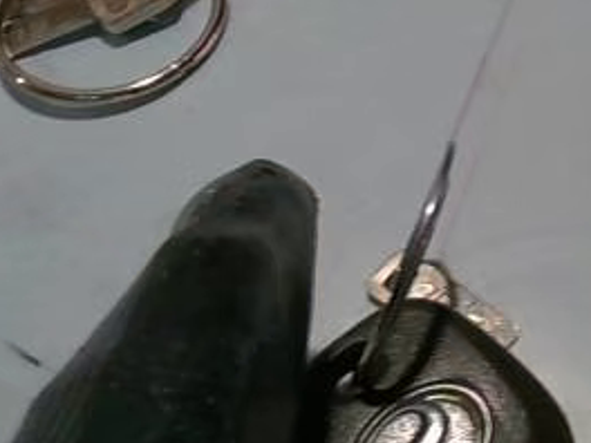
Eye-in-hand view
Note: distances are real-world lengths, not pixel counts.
Measure how far pixel x=547, y=3 and pixel x=209, y=305 are from each other.
Estimated: 0.101 metres.

Depth estimate for pixel x=209, y=305, please.
Looks like 0.074 metres.

Compute the depth of pixel x=231, y=403 in camera coordinates.
Around 0.067 metres.

What distance separates pixel x=556, y=77 from the camera?
It's roughly 0.142 metres from the lens.

distance camera pixel x=3, y=151
0.153 metres or so.

